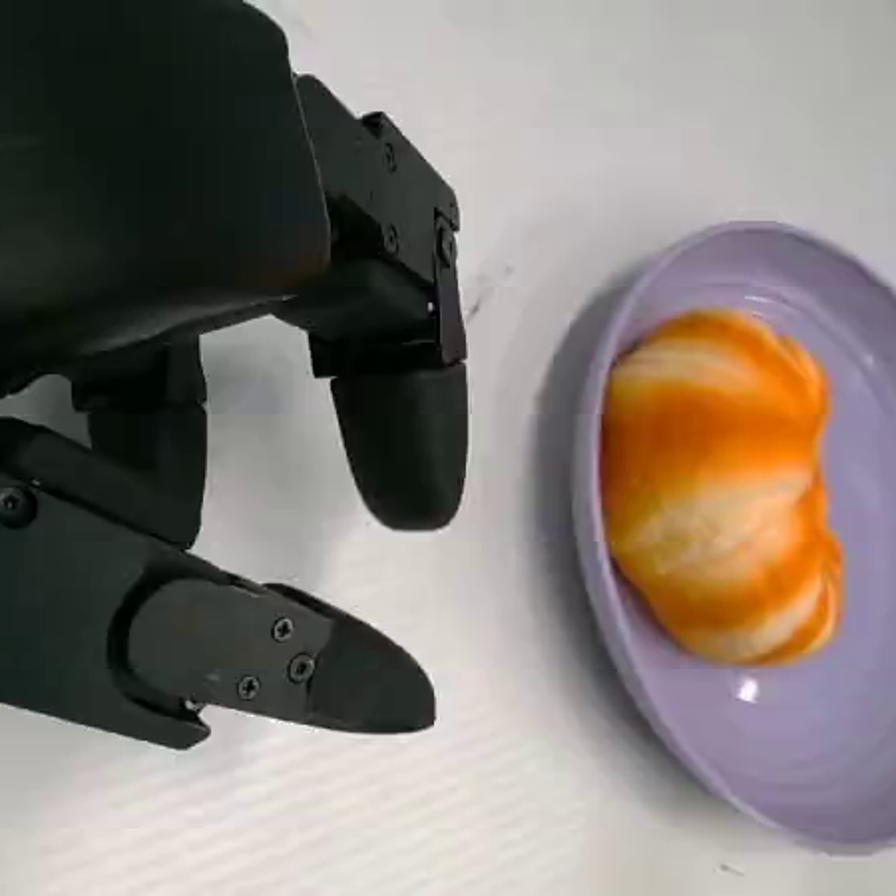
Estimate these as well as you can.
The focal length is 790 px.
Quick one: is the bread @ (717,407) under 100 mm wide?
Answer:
Yes
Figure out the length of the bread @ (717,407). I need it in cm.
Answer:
10.0
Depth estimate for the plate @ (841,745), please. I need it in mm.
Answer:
260
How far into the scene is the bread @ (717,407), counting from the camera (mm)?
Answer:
205
